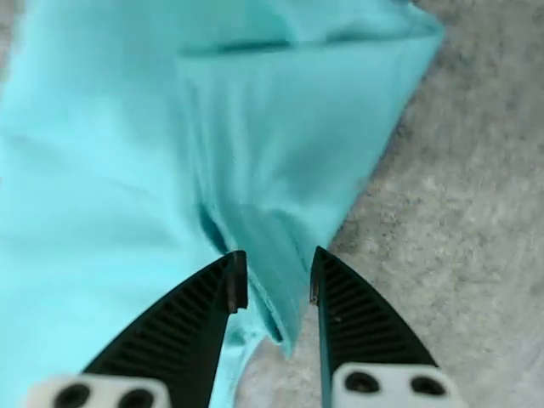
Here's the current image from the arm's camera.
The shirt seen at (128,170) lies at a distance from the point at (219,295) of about 7.4 cm.
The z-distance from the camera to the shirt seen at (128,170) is 15.8 cm.
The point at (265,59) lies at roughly 13.6 cm from the camera.
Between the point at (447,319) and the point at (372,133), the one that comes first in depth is the point at (372,133).
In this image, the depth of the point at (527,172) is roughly 15.8 cm.
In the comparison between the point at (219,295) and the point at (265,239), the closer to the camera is the point at (219,295).
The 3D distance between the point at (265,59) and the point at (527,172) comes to 11.6 cm.
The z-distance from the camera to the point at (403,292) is 18.1 cm.
